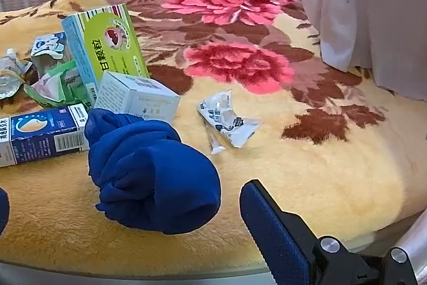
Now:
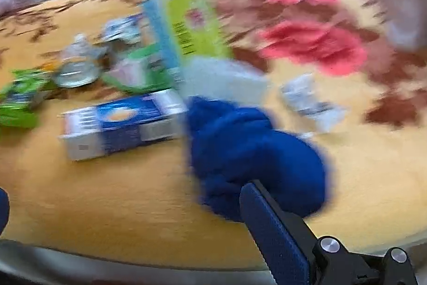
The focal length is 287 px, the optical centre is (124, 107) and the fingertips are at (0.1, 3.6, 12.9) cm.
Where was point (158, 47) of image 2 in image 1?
[76, 63]
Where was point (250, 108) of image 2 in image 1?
[153, 122]
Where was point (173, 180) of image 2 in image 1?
[80, 189]
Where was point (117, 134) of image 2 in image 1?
[29, 143]
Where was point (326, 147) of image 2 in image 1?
[238, 161]
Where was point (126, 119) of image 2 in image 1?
[36, 130]
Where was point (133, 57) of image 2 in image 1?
[54, 72]
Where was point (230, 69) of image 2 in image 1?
[141, 85]
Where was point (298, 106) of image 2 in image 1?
[215, 122]
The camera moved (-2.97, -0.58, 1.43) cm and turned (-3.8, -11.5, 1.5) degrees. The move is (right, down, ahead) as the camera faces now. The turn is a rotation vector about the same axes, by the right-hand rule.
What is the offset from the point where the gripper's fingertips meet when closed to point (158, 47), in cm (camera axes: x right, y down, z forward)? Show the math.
In image 1: (76, 63)
Lens distortion: small
Without the rotation = (76, 63) rotated by (3.8, 11.5, -1.5) degrees = (132, 44)
Shift in x = 132 - 158 = -26 px
Pixels from centre = 132 - 124 = 8 px
Depth = (focal length * move right - pixels from centre * move ahead) / shift = (287 * (-2.97) - 8 * 1.43) / (-26) = (-852.39 - 11.44) / (-26) = -863.83 / (-26) = 33.2 cm
Right of the camera ~ 4.1 cm
Down from the camera ~ -7.1 cm
Offset = (right, down, depth) - fingertips = (4.1, -7.1, 33.2) - (0.1, 3.6, 12.9) = (4.0, -10.7, 20.3) cm
Is that point where the fingertips would close? no
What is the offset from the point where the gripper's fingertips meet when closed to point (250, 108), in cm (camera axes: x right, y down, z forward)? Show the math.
In image 1: (153, 122)
Lens distortion: too large to triangulate
Estimated depth ~ 19.4 cm
Right of the camera ~ 9.2 cm
Down from the camera ~ 0.1 cm
Offset = (right, down, depth) - fingertips = (9.2, 0.1, 19.4) - (0.1, 3.6, 12.9) = (9.1, -3.5, 6.5) cm
Is that point where the fingertips would close? no
